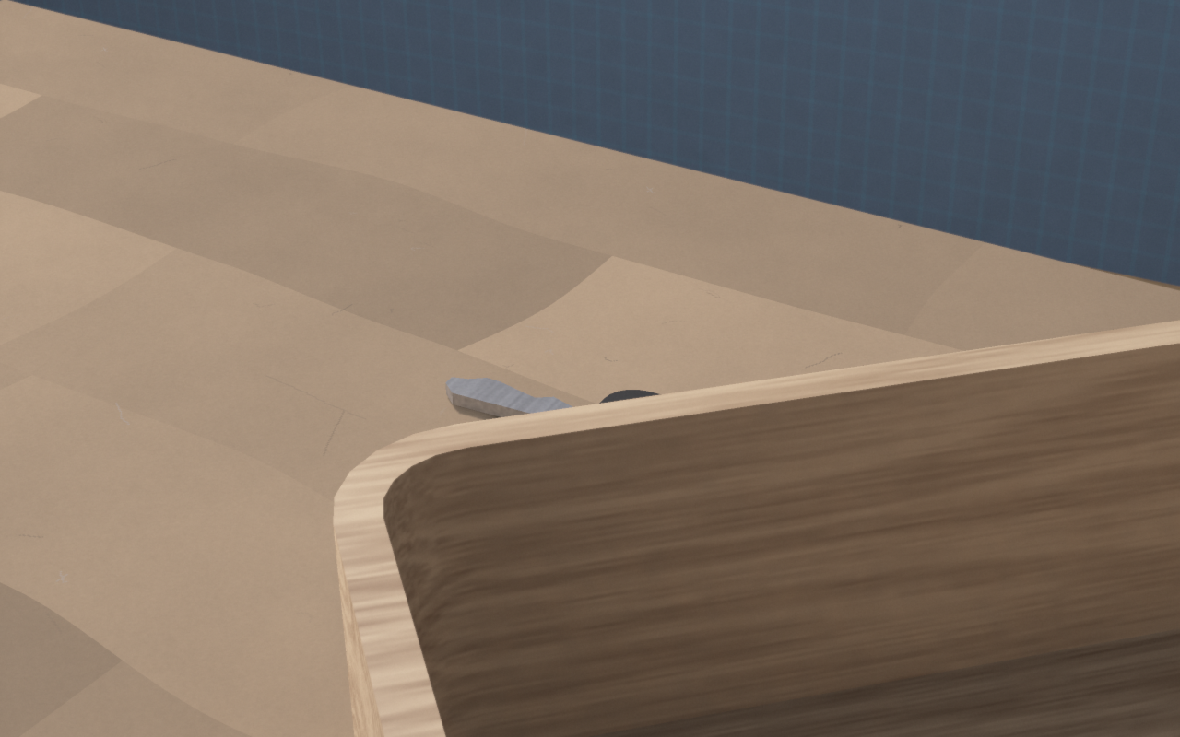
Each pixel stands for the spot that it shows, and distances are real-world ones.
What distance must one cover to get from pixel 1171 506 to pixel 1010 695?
34 millimetres

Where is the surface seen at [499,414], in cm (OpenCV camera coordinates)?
(-1.6, 0.8, 32.8)

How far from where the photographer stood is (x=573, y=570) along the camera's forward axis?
0.236m

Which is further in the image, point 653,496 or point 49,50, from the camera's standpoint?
point 49,50

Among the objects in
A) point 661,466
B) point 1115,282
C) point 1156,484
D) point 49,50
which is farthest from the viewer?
point 49,50

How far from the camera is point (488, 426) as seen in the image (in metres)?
0.227

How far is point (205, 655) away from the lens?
271 millimetres

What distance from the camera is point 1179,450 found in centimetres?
25.2

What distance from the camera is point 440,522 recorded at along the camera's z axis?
0.227 m

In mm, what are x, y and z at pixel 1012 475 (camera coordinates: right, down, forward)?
(56, 14, 247)

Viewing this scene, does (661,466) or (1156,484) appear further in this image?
(1156,484)

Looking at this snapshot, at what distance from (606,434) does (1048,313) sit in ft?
0.525

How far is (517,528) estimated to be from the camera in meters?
0.231

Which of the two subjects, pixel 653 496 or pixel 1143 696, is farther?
pixel 1143 696

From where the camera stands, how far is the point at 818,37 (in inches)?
99.20

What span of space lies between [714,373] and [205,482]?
95 millimetres

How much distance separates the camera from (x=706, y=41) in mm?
2608

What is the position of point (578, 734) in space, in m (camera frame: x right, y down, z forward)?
(-0.002, 0.050, 0.250)

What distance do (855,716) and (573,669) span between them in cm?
4.0

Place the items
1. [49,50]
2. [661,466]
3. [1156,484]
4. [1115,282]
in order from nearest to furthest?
[661,466] → [1156,484] → [1115,282] → [49,50]

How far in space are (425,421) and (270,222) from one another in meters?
0.093

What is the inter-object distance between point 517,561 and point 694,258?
160 mm

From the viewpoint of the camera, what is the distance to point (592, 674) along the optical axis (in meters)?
0.245
